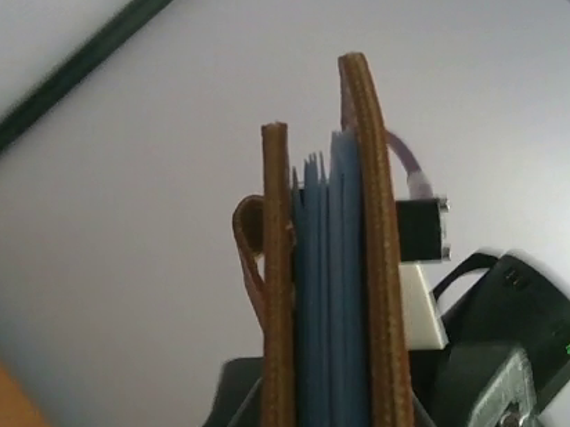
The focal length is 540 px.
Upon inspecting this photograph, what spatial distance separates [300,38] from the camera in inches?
32.53

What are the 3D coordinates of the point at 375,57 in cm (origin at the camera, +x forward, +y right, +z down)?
(80.5, 13.7, -23.5)

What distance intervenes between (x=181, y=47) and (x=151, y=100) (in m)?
0.095

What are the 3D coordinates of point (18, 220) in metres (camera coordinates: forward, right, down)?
(0.845, -0.403, 0.010)

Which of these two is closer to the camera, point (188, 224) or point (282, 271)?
point (282, 271)

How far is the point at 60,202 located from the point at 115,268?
13.6cm

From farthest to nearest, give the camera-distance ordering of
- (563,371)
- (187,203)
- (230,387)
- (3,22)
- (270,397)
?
(187,203)
(3,22)
(563,371)
(230,387)
(270,397)

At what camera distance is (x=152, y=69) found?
851 mm

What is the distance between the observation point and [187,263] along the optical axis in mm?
805

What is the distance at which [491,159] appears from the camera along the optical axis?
758mm

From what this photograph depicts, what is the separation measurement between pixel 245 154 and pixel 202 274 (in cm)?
18.9

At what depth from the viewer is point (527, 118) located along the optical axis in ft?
2.493

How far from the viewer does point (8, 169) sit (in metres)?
0.858

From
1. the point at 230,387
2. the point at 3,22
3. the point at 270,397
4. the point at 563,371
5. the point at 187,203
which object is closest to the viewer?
the point at 270,397

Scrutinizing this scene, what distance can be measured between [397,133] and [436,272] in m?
0.222

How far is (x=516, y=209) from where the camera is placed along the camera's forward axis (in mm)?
744

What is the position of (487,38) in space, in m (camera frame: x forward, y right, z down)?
(0.785, 0.302, -0.262)

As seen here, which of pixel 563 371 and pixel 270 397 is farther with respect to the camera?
pixel 563 371

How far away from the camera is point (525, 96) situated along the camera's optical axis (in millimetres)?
765

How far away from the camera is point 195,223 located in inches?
31.97

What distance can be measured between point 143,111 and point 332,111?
0.291 metres

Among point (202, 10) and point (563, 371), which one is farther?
point (202, 10)

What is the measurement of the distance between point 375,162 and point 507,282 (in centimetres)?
20.0
